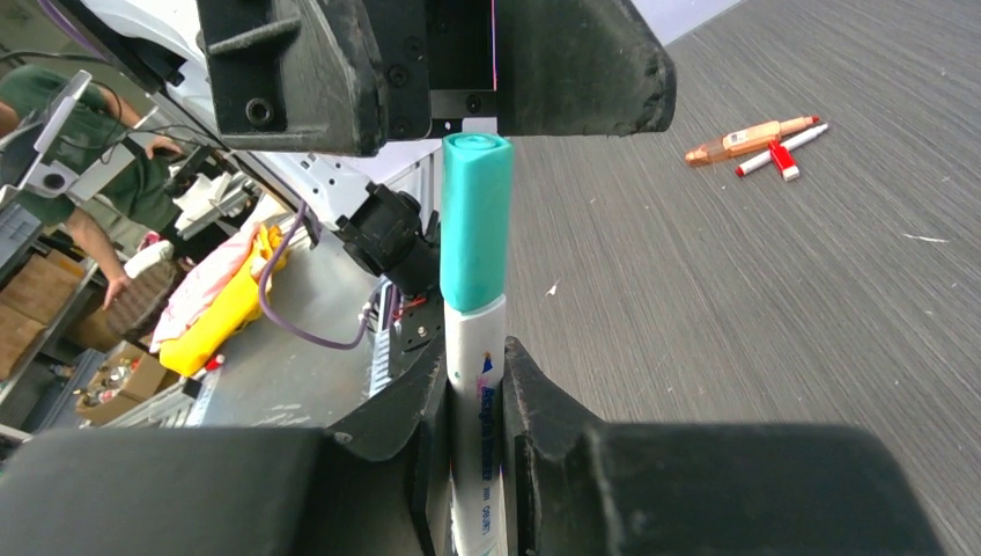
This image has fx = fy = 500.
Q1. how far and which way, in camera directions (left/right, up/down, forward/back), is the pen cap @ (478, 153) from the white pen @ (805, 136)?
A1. 0.288 meters left, 0.111 meters down, 0.362 meters back

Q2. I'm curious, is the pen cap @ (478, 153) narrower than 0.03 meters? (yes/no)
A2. yes

